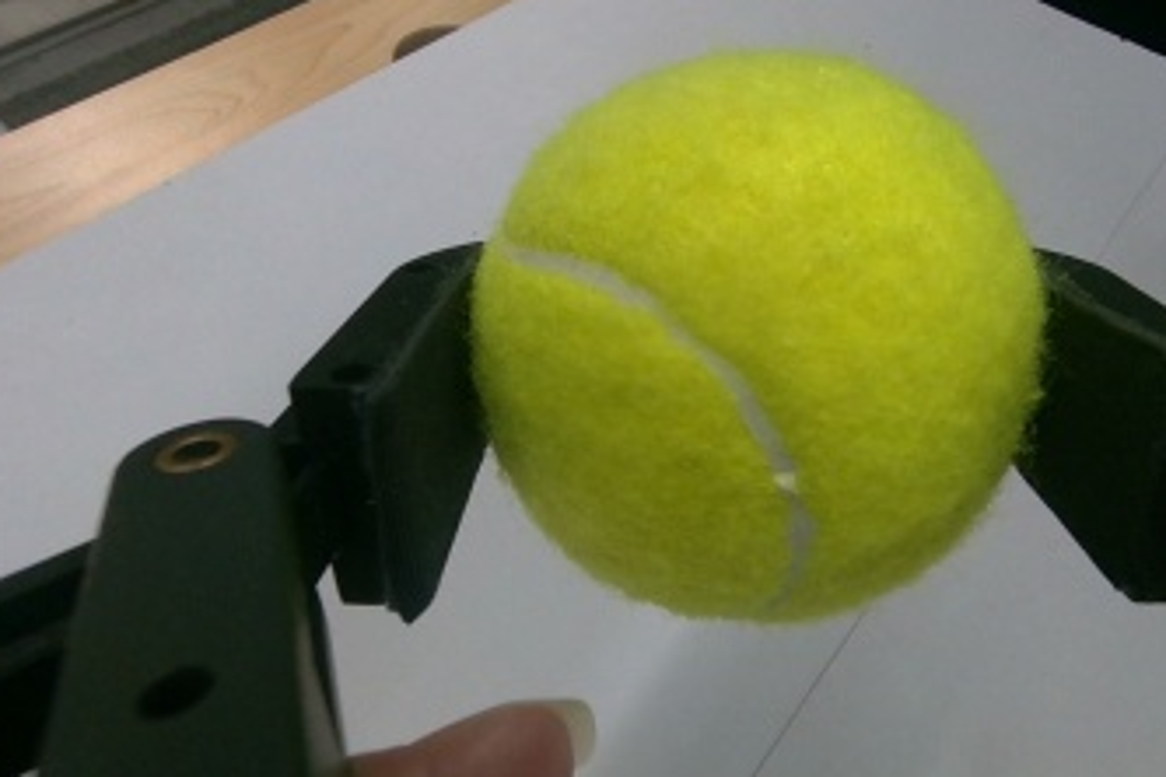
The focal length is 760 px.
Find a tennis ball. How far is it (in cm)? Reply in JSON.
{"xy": [758, 334], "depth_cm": 7.5}
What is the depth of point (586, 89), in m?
0.35
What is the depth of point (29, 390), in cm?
23.9
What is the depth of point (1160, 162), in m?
0.36
